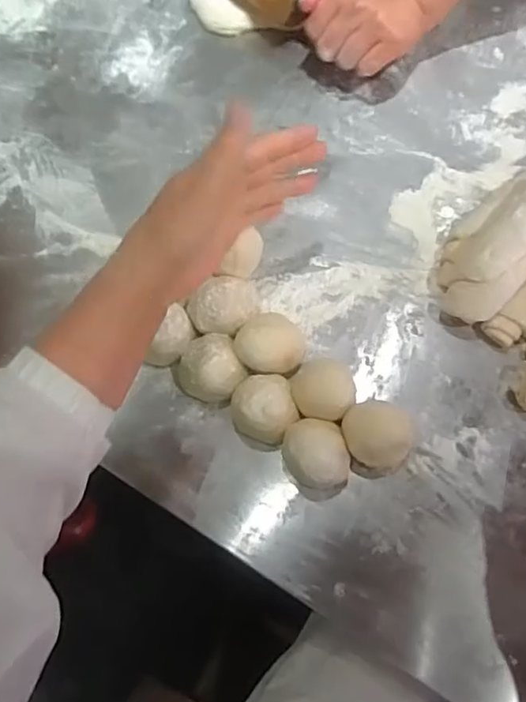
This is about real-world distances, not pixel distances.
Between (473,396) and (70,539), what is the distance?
3.591 ft

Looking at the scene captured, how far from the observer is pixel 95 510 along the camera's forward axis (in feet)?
4.358

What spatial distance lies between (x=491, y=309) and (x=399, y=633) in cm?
27.5

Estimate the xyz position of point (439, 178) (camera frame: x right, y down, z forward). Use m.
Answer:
(0.173, -0.167, 0.570)

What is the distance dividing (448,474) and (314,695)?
229mm

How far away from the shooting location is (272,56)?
0.641 m

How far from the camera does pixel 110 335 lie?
0.376 m

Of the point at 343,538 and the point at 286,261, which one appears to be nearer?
the point at 343,538

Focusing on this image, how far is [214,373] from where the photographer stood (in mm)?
484

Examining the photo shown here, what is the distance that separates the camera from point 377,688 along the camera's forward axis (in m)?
0.501

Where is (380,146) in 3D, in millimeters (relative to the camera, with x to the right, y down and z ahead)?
(118, -203, 589)

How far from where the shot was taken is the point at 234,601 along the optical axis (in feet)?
3.223

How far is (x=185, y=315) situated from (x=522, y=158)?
1.185 ft

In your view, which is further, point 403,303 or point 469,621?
point 403,303

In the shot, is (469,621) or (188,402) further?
(188,402)

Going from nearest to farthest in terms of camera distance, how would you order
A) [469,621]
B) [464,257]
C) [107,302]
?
[107,302] < [469,621] < [464,257]

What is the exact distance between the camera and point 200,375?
485 mm

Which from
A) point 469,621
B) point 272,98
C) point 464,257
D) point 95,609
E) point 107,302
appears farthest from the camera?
point 95,609

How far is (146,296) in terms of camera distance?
1.259 ft

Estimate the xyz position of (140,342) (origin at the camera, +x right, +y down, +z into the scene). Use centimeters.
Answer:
(-8.0, -0.5, 39.8)

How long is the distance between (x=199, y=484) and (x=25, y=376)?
197 millimetres

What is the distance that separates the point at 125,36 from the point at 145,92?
3.20 inches

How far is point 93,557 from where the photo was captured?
130.2cm
